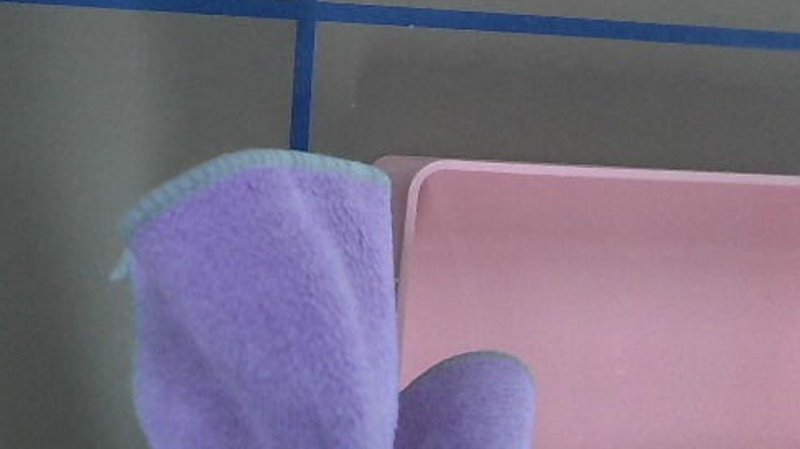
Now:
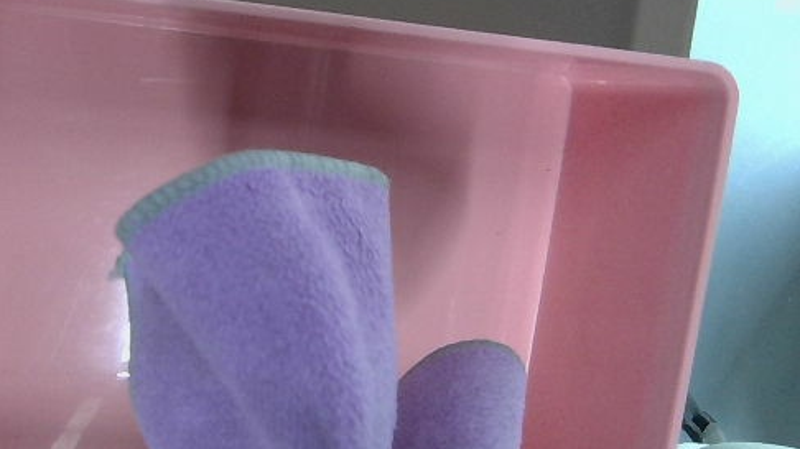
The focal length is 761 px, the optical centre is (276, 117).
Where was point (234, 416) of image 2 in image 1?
moved
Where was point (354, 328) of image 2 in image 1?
moved
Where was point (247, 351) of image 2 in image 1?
moved
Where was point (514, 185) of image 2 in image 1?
out of view
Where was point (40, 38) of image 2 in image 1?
[444, 186]
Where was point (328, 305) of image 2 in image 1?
moved
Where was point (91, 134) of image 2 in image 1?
[486, 263]
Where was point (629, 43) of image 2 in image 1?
out of view
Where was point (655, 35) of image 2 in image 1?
out of view
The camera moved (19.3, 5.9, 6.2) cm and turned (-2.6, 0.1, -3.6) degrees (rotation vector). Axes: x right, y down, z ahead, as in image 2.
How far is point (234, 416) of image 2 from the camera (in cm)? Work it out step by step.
Match in image 1: it moved, so can't triangulate
Depth ≈ 18.5 cm
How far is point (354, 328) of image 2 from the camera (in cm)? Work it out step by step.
Match in image 1: it moved, so can't triangulate
Depth ≈ 18.5 cm
